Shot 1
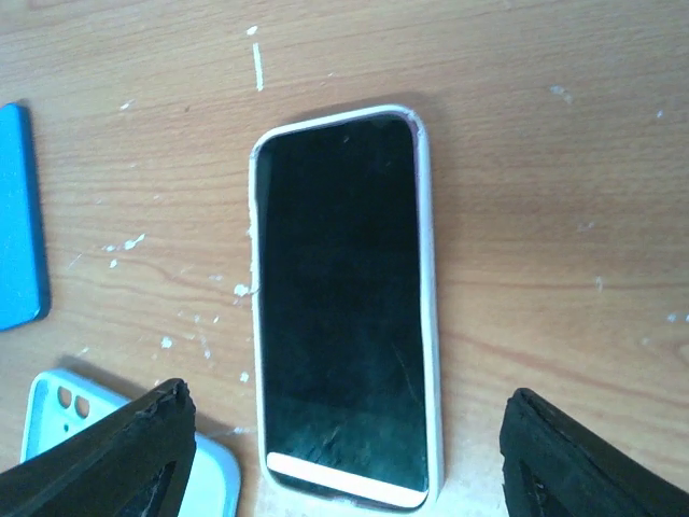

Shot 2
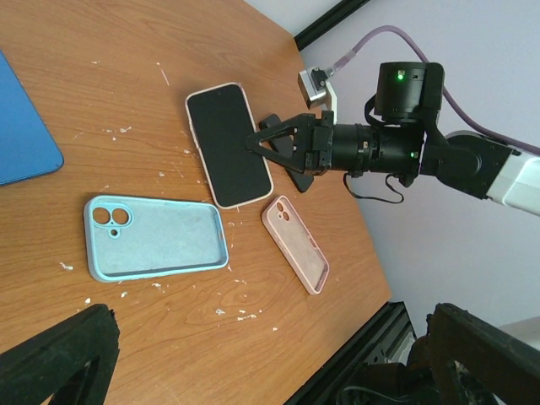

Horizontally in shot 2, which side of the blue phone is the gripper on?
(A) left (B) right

(B)

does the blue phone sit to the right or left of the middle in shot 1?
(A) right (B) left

(B)

